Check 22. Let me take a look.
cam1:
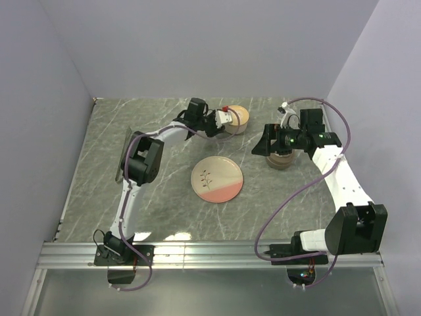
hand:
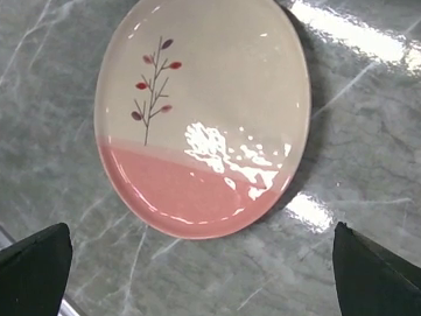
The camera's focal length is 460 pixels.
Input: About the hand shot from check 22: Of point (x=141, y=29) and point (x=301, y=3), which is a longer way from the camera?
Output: Point (x=141, y=29)
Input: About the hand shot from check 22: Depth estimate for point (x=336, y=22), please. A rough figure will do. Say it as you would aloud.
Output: Thirty-two centimetres
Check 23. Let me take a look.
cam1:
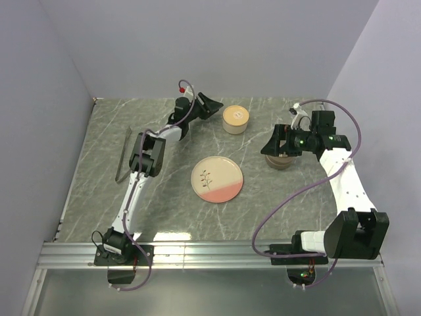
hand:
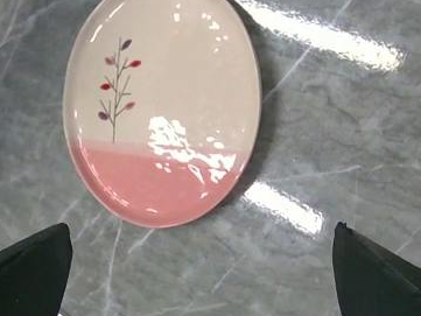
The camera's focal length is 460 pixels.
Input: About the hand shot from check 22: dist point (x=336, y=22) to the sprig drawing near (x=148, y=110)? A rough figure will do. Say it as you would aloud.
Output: Seventeen centimetres
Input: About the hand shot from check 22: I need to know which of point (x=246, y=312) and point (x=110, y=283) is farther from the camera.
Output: Point (x=110, y=283)
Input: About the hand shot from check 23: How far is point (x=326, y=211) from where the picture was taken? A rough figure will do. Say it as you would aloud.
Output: Thirty-two centimetres
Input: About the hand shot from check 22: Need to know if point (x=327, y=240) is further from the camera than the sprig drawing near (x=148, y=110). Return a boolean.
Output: False
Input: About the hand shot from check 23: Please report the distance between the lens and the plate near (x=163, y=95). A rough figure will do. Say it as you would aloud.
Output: Thirty-nine centimetres
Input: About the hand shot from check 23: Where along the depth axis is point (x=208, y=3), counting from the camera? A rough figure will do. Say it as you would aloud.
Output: Thirty-six centimetres
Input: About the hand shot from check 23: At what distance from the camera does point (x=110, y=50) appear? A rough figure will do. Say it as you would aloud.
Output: Forty-two centimetres
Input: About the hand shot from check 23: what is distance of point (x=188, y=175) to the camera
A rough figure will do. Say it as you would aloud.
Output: Thirty-eight centimetres
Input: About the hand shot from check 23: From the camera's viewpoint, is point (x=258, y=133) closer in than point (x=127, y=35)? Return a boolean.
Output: True
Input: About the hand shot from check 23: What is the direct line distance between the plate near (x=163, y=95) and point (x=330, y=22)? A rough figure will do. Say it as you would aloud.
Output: Fifteen centimetres
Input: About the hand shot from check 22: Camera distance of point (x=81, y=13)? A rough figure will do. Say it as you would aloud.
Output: Forty-five centimetres
